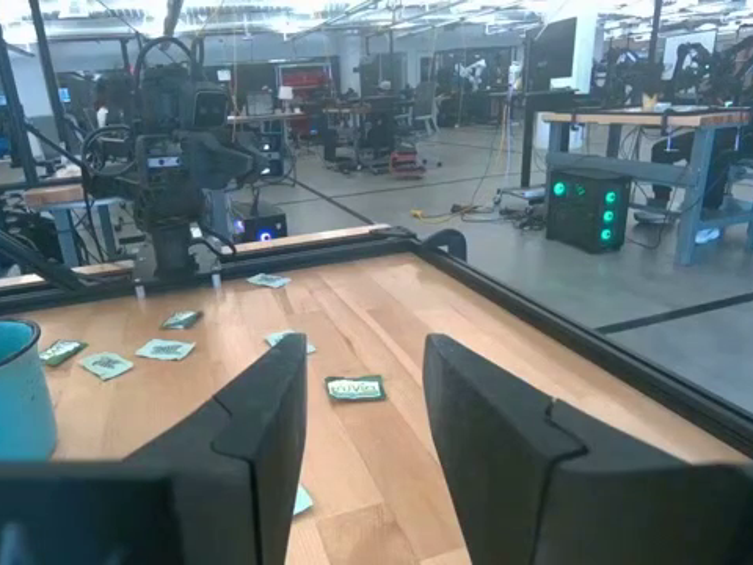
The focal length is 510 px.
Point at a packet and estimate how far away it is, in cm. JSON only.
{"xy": [355, 390], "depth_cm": 43.6}
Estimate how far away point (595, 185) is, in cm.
313.8
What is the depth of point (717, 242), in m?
3.174
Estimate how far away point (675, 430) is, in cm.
35.0
